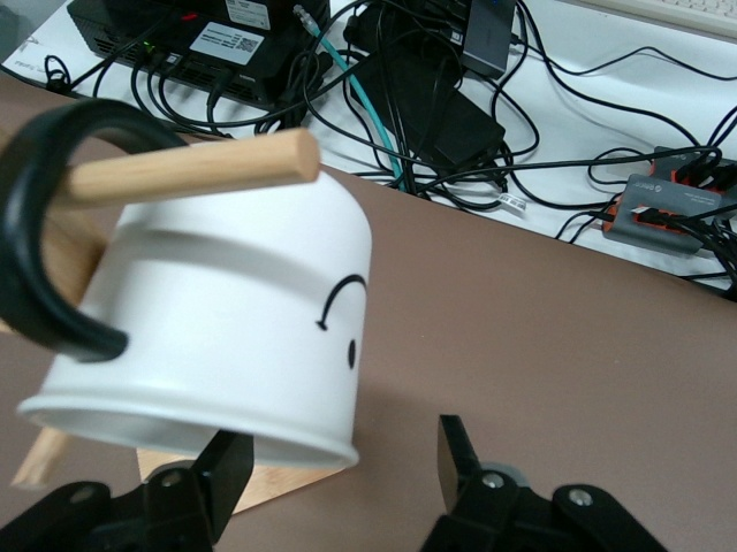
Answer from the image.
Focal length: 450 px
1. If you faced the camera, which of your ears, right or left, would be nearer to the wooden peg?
Right
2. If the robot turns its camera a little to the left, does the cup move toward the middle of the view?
Yes
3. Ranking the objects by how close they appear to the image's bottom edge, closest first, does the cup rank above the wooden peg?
Yes
